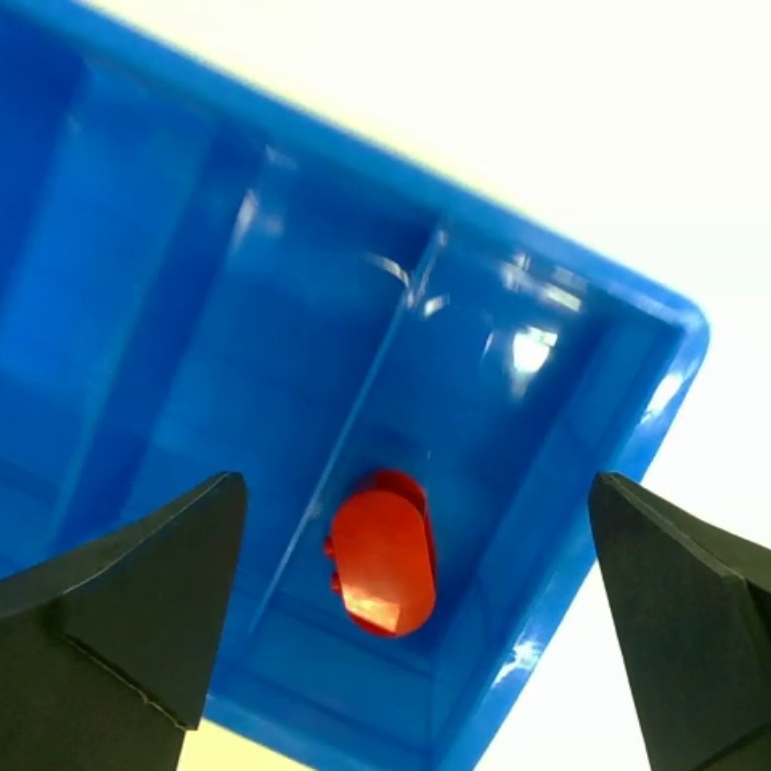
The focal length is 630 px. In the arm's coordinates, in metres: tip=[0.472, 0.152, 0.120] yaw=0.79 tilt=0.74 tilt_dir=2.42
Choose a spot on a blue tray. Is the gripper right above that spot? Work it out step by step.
Blue tray: pixel (171, 281)
Going straight down, the gripper lands at: (434, 406)
Gap right in the picture ≈ -0.096 m
Gap up in the picture ≈ 0.053 m
Picture right, in the arm's axes = (cos(yaw), sin(yaw)) = (cos(0.79), sin(0.79)) = (0.704, 0.710)
Picture up, in the arm's axes = (-sin(yaw), cos(yaw)) = (-0.710, 0.704)
Move = gap right · picture right + gap up · picture up = -0.096 · (0.704, 0.710) + 0.053 · (-0.710, 0.704) = (-0.105, -0.031) m
New position = tip + move = (0.472, 0.152) + (-0.105, -0.031) = (0.367, 0.121) m
Length of the move = √((-0.105)² + (-0.031)²) = 0.109 m
Lined up (within 0.02 m)? 0.109 ≥ 0.02, so no
